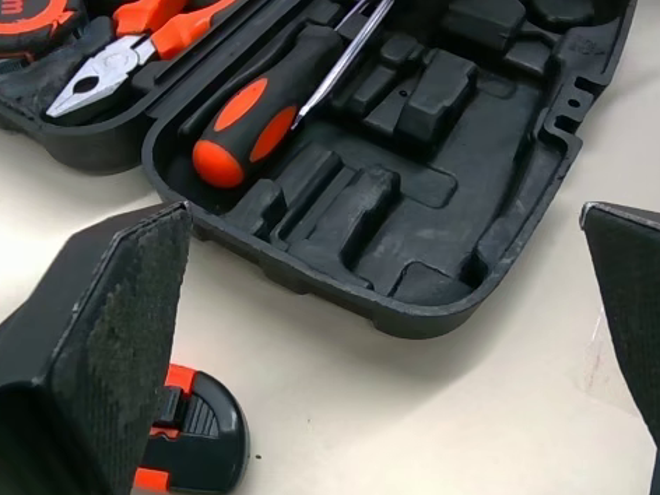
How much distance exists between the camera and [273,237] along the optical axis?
0.667 feet

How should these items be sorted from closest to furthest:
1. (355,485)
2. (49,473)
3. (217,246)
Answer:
1. (49,473)
2. (355,485)
3. (217,246)

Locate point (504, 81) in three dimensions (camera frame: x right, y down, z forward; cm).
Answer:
(8.5, -8.0, 26.5)

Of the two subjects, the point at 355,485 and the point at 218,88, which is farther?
the point at 218,88

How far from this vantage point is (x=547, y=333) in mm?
187

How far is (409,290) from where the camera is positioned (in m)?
0.20

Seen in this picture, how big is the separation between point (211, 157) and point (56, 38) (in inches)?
4.03

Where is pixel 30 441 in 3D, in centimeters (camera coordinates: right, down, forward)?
(-3.1, 2.0, 5.8)

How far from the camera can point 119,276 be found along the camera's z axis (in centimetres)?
6.9

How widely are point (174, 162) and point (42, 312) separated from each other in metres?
0.17

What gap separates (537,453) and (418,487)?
0.125ft

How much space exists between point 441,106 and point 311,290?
101mm

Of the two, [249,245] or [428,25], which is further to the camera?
[428,25]

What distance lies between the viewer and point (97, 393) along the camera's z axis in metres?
0.06

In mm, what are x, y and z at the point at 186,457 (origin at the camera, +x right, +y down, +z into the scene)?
(-41, 61, 160)

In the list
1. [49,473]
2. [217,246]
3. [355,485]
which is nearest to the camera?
[49,473]

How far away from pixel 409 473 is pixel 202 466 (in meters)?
0.06

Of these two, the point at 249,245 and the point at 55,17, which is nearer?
the point at 249,245

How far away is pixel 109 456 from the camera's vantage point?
0.218ft

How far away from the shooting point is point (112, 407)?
6.7 cm

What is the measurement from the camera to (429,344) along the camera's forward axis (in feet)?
0.61

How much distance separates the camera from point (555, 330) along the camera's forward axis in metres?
0.19

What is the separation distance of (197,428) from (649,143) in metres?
0.23
